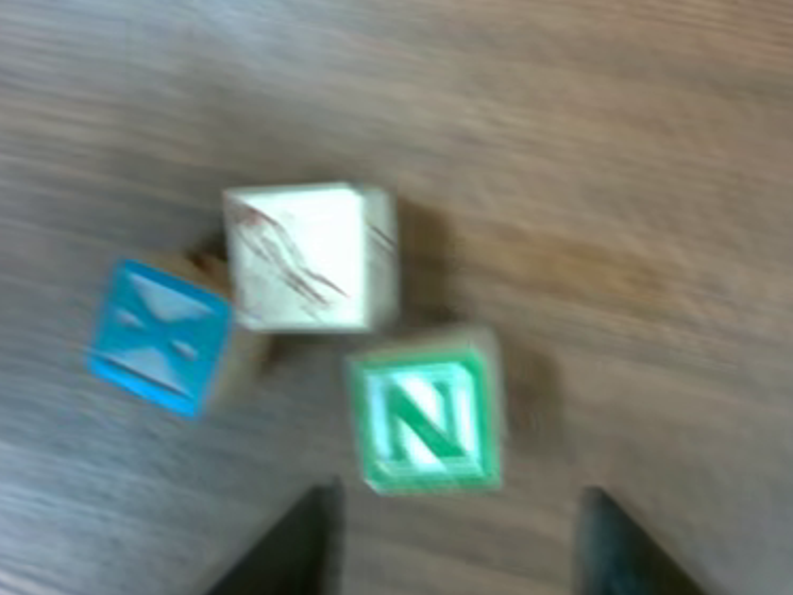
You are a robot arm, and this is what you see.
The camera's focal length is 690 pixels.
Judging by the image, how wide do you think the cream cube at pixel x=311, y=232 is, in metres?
0.038 metres
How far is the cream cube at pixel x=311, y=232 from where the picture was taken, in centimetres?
14.7 centimetres
